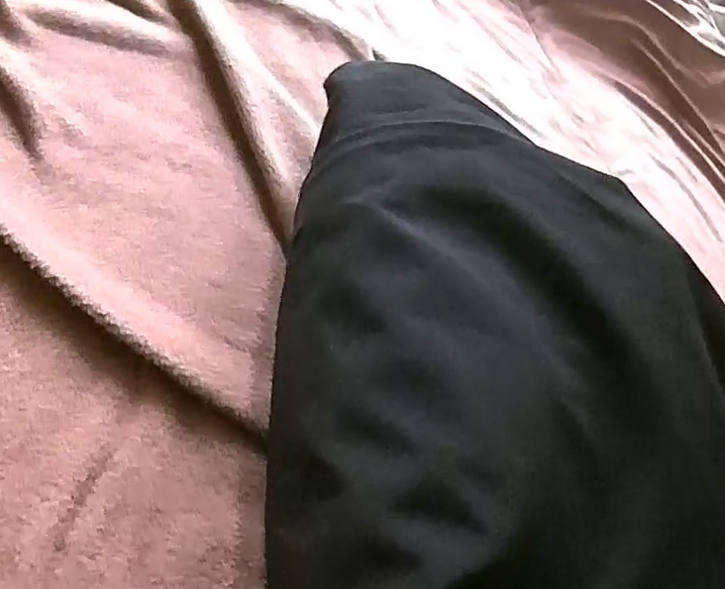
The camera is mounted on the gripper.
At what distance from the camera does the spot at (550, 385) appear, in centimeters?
13.4 centimeters
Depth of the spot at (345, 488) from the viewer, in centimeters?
10.9 centimeters
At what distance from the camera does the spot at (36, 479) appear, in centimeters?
10.9 centimeters
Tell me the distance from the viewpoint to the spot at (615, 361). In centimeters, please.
15.0 centimeters
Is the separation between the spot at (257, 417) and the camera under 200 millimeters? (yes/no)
yes
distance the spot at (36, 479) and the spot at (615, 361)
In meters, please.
0.142 meters
